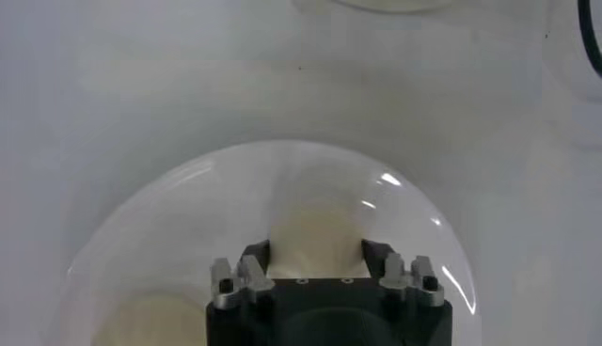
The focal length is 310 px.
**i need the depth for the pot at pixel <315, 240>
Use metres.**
0.24 metres

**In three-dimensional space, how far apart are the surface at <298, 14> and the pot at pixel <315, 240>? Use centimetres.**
18 centimetres

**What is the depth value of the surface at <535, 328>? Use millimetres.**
307 millimetres

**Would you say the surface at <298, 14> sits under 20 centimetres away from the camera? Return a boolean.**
false

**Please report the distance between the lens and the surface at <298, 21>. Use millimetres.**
249 millimetres

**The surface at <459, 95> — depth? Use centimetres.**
28 centimetres

